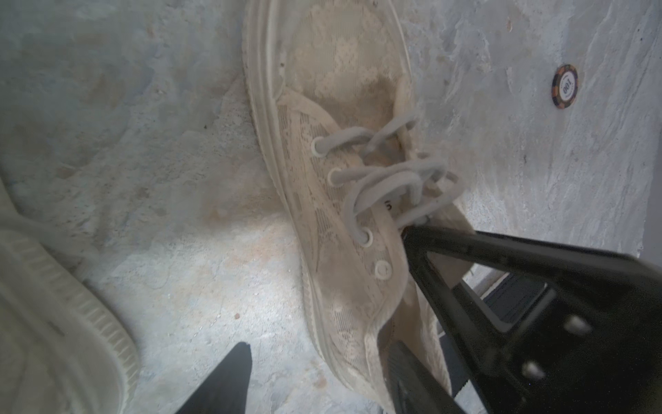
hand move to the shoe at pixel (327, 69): 0.4 cm to the right, 9.9 cm up, 10.3 cm forward.
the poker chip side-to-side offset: 25.5 cm to the right.
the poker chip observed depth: 24.0 cm.
